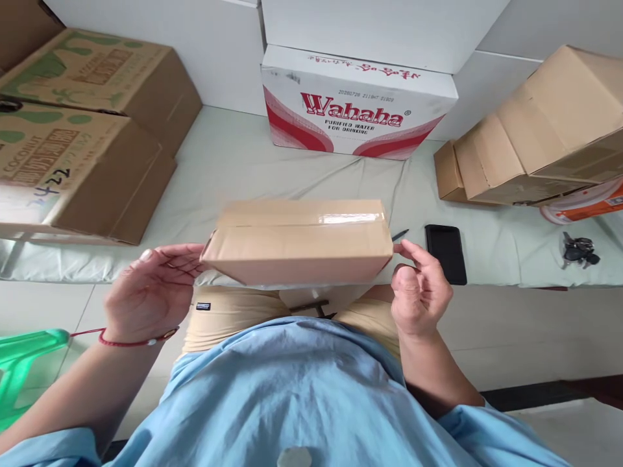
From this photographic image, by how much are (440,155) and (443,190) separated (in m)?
0.133

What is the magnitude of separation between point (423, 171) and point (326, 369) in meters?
0.570

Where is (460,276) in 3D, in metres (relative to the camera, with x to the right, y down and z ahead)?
(0.305, 0.117, 0.384)

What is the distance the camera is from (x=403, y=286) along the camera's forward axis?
202 mm

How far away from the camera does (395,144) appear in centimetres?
45.5

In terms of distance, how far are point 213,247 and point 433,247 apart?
1.322 ft

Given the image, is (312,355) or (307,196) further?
(307,196)

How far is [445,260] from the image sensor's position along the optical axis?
0.398 m

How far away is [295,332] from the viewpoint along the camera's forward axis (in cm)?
35.6

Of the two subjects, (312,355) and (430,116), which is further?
(430,116)

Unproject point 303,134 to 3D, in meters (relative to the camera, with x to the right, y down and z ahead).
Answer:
(-0.015, -0.282, 0.447)

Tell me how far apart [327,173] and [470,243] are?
1.260 feet

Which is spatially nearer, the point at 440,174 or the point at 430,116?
the point at 430,116

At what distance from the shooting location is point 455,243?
41.1 cm

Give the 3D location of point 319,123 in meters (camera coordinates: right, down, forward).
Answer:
(0.019, -0.293, 0.414)

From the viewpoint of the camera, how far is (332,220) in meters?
0.247

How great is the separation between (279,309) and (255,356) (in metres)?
0.176

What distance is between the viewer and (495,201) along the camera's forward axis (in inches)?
15.29

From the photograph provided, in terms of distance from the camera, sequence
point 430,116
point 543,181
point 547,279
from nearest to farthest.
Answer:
point 543,181 < point 430,116 < point 547,279

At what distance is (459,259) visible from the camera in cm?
39.7

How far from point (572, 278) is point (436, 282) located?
0.524 metres

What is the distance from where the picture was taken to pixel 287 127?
0.435 meters

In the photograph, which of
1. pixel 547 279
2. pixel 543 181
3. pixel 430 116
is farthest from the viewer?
pixel 547 279
